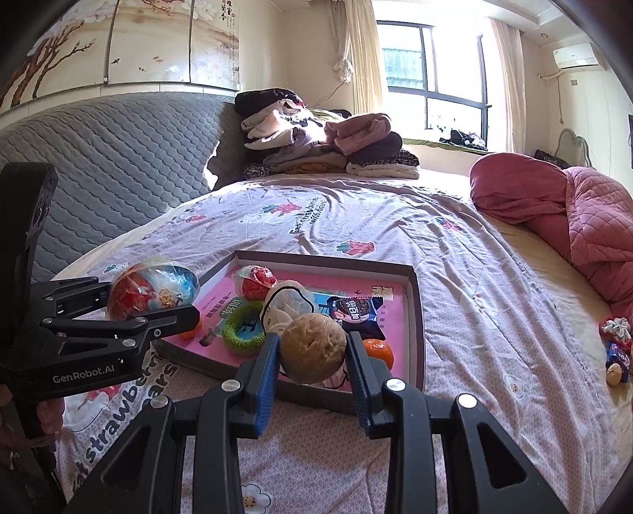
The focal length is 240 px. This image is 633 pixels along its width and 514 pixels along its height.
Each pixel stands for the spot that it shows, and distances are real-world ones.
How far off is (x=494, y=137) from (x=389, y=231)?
3.221m

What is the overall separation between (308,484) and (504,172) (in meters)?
0.906

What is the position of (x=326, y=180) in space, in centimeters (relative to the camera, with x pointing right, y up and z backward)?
(4.8, 37.2, -89.1)

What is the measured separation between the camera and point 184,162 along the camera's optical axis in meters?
0.901

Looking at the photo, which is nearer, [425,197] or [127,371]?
[127,371]

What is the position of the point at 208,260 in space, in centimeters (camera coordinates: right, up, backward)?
(-20.1, 3.0, -43.1)

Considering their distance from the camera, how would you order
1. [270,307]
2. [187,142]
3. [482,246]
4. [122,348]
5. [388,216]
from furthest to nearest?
[187,142], [388,216], [482,246], [270,307], [122,348]

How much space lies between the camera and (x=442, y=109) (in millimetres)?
2417

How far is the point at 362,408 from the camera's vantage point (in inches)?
2.96

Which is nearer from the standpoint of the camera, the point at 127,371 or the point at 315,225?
the point at 127,371

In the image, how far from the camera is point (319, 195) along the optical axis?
76.3cm

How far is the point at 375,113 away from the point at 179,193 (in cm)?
103.6

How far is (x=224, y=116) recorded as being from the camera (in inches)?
44.57

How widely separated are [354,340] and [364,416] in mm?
41

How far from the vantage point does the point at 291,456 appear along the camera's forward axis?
153 millimetres

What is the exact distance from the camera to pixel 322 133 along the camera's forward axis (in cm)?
128.8

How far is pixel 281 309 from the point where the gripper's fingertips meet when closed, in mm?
89

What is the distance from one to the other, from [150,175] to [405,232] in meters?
0.933

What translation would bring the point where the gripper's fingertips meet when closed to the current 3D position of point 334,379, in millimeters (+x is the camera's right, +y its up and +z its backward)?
(17, -52, -66)

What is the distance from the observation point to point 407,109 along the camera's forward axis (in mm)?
2559

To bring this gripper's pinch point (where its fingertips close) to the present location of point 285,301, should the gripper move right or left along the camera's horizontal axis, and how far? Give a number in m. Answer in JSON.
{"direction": "left", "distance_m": 0.027}

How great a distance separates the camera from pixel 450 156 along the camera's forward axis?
2.217 m

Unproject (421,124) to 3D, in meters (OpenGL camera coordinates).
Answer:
(1.465, 2.091, -2.616)

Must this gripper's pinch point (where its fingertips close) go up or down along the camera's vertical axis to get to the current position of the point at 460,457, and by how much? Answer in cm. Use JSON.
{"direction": "down", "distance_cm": 1.7}

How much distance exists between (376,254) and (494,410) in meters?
0.337

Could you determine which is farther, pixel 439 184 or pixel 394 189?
pixel 439 184

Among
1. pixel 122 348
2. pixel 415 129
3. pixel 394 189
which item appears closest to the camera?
pixel 122 348
